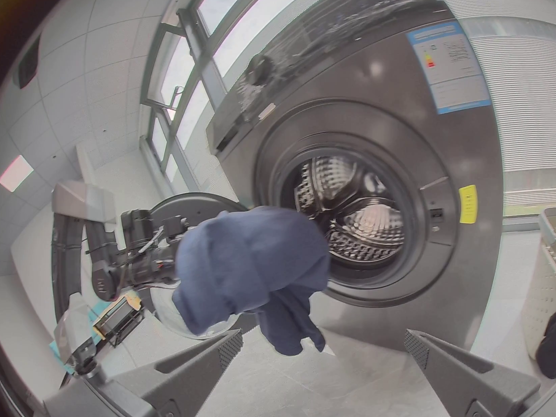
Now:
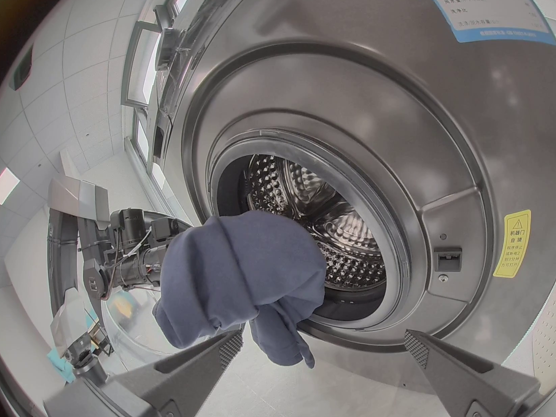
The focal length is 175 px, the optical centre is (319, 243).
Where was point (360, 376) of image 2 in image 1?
[374, 346]
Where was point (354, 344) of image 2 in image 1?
[375, 301]
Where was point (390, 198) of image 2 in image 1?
[405, 184]
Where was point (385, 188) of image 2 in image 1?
[403, 179]
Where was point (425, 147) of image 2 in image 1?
[422, 159]
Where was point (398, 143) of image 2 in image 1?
[410, 158]
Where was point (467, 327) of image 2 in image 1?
[455, 265]
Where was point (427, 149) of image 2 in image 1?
[423, 161]
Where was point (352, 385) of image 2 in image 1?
[367, 354]
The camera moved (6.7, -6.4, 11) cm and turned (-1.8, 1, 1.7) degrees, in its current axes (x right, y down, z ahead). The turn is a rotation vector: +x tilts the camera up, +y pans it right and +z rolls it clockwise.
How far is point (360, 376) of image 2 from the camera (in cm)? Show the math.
In image 1: (374, 346)
Lens distortion: too large to triangulate
Depth: about 43.6 cm
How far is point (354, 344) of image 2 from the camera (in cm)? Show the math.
In image 1: (375, 301)
Lens distortion: too large to triangulate
Depth: about 29.5 cm
